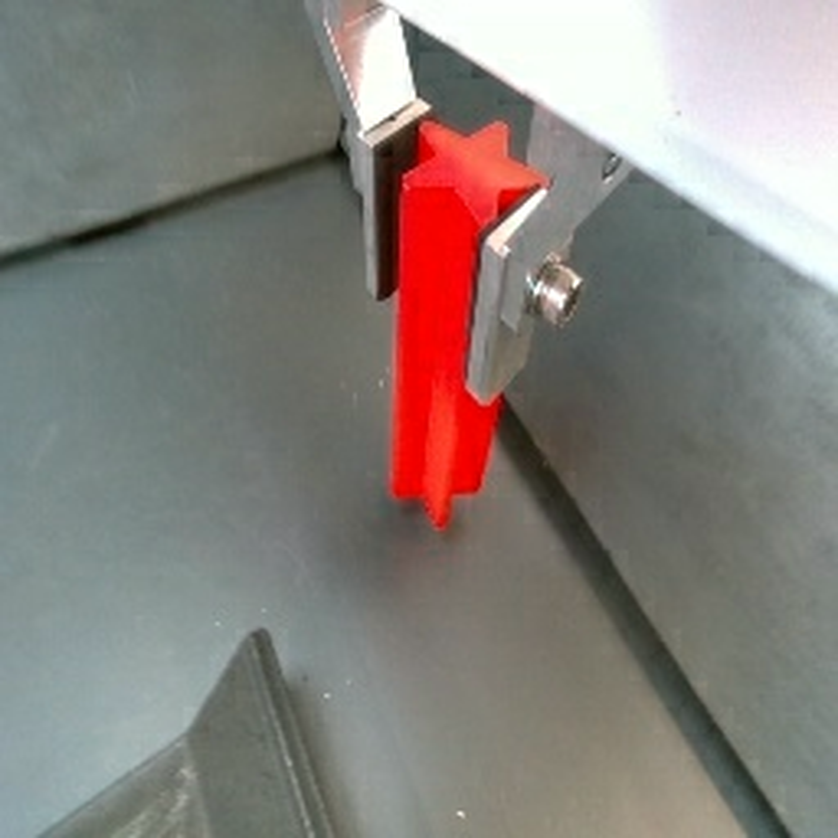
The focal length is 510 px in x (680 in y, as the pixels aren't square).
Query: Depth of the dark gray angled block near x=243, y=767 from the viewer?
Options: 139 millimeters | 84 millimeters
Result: 139 millimeters
